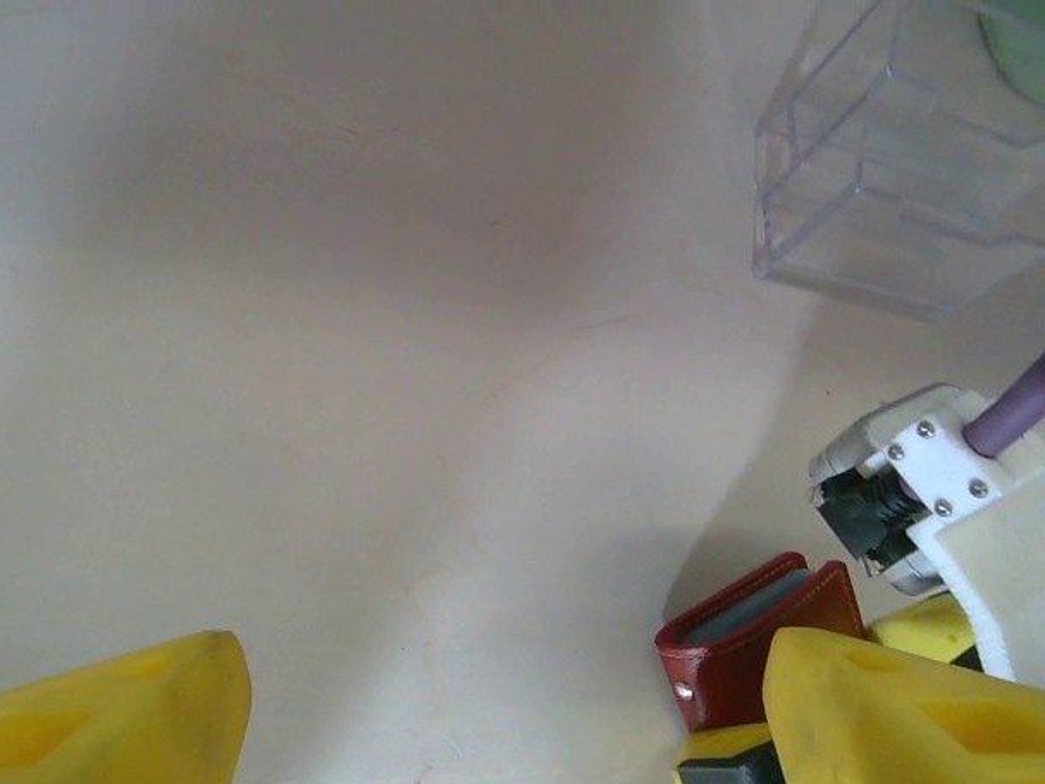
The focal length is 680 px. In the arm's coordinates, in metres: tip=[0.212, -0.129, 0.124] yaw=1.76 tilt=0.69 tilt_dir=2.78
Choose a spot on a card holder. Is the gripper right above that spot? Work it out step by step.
Card holder: at (751, 652)
Where the gripper would land: (356, 579)
Error right in the picture: about 0.123 m
Error up in the picture: about -0.028 m
Picture right, in the arm's axes = (cos(yaw), sin(yaw)) = (cos(1.76), sin(1.76)) = (-0.188, 0.982)
Picture up, in the arm's axes = (-sin(yaw), cos(yaw)) = (-0.982, -0.188)
Move = error right * picture right + error up * picture up = 0.123 * (-0.188, 0.982) + (-0.028) * (-0.982, -0.188) = (0.004, 0.126) m
Target = tip + move = (0.212, -0.129) + (0.004, 0.126) = (0.216, -0.003) m
Distance to move = sqrt(0.004^2 + 0.126^2) = 0.126 m
Lined up (within 0.02 m)? 0.126 >= 0.02, so no
